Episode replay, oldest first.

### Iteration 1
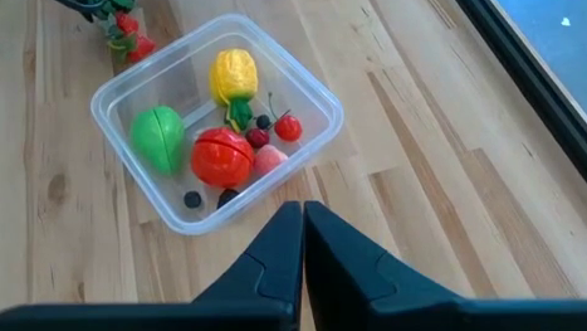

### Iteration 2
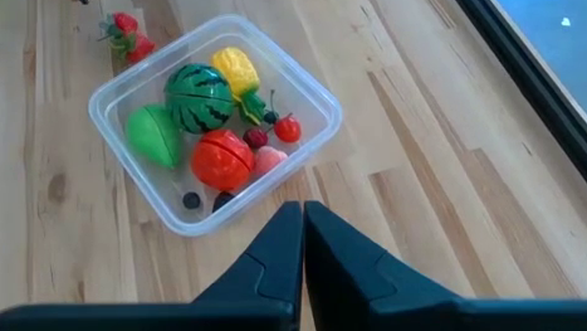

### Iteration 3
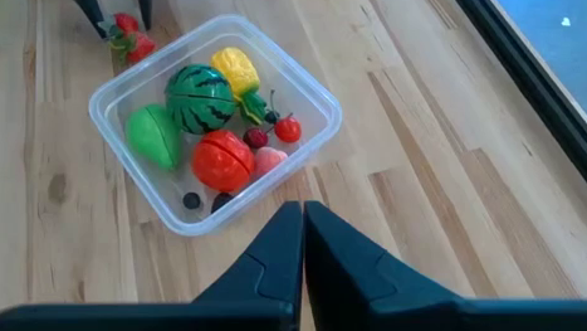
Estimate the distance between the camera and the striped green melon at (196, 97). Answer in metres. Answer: about 0.356 m
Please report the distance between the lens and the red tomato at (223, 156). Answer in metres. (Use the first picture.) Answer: about 0.345 m
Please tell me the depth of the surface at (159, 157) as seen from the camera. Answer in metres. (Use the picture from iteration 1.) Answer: about 0.364 m
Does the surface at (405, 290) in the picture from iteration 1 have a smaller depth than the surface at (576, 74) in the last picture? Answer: yep
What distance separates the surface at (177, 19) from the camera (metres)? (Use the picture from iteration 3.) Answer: about 0.470 m
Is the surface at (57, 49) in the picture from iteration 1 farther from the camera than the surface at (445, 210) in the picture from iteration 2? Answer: yep
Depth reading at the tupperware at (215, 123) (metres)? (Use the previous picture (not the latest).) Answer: about 0.363 m
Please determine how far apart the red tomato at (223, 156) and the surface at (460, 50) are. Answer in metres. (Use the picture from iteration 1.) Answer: about 0.289 m
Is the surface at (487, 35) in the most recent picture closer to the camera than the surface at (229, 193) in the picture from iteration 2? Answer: nope
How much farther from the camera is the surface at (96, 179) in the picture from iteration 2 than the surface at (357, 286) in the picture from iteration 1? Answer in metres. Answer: 0.316 m
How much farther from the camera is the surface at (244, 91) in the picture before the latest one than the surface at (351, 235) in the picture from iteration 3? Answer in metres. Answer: 0.303 m
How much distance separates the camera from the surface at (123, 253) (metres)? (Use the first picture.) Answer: about 0.353 m
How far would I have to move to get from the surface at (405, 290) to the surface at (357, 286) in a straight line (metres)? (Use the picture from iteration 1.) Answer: about 0.007 m
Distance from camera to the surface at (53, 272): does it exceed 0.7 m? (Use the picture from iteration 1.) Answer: nope
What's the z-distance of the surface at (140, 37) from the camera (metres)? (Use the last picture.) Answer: about 0.443 m
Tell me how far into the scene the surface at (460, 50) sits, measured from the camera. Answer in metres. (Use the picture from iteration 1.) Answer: about 0.454 m
